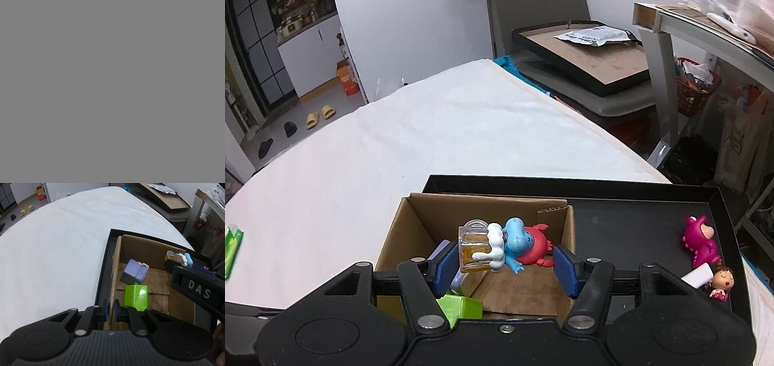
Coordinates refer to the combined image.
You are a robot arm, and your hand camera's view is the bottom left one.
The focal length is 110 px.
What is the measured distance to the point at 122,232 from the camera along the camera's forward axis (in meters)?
0.267

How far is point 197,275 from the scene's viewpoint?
0.064m

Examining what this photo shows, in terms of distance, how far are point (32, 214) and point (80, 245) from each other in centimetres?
39.6

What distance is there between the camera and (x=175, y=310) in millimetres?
187

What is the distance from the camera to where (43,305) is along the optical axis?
0.205 meters

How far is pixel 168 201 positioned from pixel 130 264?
627 millimetres

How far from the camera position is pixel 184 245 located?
30.6cm

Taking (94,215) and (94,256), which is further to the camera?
(94,215)

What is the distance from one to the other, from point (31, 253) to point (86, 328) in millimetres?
328

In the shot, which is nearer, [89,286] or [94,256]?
[89,286]

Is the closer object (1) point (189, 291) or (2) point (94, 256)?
(1) point (189, 291)

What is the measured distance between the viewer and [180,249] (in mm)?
174

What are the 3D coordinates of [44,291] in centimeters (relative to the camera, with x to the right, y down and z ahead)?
(-16.6, 3.7, 21.8)

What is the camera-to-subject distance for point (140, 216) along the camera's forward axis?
34.7 cm

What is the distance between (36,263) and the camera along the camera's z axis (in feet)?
0.808

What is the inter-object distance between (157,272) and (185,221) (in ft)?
1.750

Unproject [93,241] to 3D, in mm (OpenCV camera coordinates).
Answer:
(-51, -100, 283)
